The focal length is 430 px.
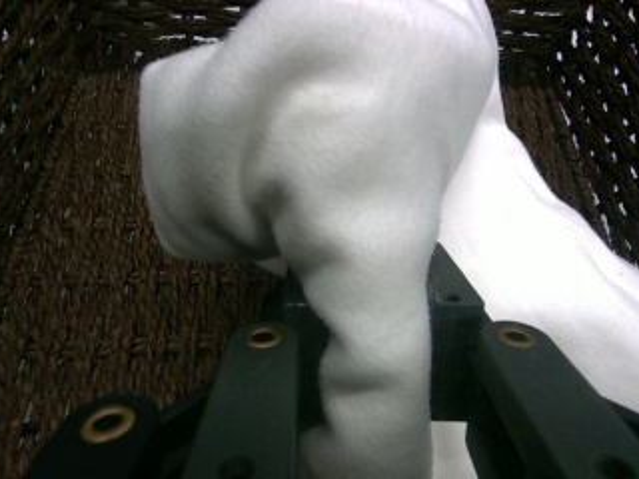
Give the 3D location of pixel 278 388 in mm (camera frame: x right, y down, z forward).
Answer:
(-6, 21, 61)

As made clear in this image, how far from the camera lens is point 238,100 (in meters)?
0.070

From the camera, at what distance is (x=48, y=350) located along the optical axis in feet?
0.500

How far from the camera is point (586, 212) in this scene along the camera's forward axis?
207 millimetres

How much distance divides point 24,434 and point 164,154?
0.387 ft

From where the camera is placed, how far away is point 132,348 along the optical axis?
15.6 cm

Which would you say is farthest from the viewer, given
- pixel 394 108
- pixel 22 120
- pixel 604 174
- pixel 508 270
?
pixel 604 174

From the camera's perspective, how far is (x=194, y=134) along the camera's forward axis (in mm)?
75

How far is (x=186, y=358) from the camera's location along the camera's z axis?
6.15 inches

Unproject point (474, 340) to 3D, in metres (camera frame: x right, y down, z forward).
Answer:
(0.028, 0.018, 0.077)

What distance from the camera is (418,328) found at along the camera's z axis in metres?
0.071

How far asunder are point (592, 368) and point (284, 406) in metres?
0.108

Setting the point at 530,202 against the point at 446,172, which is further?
the point at 530,202

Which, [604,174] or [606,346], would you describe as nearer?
[606,346]

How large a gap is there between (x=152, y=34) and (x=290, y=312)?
0.660 ft

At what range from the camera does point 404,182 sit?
6.9 centimetres

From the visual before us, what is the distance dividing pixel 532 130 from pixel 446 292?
0.186 m

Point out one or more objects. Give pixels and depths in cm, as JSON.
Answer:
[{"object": "cloth", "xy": [374, 330], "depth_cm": 6.9}]
